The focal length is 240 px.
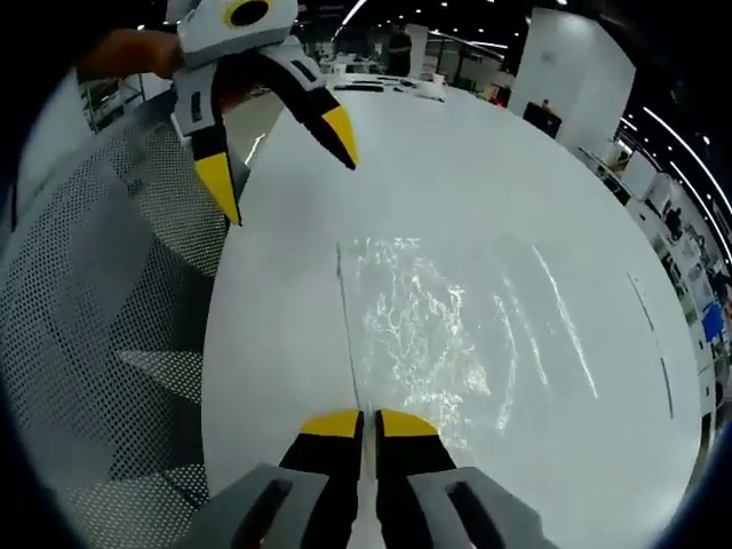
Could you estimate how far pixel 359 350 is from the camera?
14.7 centimetres

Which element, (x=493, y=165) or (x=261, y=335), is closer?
(x=261, y=335)

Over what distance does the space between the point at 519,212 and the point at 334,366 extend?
0.29 metres

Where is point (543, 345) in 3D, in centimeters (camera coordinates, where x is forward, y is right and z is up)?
(15.7, 14.7, -4.4)

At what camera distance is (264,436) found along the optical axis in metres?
0.11

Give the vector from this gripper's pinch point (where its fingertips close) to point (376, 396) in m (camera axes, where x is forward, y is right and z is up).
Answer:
(0.005, -0.005, -0.005)

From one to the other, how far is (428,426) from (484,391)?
74 mm

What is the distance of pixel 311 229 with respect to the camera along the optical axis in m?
0.20

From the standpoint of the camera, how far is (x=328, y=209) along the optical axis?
214 millimetres

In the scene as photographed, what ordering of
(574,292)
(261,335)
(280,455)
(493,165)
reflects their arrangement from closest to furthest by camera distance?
(280,455) < (261,335) < (574,292) < (493,165)

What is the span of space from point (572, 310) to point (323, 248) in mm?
250

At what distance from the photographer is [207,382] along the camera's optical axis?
12.3 cm

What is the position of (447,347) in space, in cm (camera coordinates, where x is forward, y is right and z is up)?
(15.3, 5.4, -3.7)

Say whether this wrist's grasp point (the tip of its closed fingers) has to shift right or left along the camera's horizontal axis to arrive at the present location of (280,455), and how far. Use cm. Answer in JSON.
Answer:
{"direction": "left", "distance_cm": 5.9}

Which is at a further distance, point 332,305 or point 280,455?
point 332,305

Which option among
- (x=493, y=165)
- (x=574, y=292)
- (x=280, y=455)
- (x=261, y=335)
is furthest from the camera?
(x=493, y=165)

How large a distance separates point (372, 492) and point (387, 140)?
412mm

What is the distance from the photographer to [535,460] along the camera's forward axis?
108 mm

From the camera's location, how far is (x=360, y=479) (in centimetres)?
10.5

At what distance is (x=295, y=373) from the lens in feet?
0.44

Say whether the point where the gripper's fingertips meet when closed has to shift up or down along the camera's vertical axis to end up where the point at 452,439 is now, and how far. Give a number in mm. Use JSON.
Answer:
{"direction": "down", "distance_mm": 34}

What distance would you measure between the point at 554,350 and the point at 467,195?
0.20m

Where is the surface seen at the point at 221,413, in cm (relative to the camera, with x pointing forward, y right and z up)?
(11.4, -8.8, -7.4)

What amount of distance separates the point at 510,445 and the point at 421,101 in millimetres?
802

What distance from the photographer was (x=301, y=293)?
0.17 meters

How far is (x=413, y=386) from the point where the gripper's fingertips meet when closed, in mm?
20
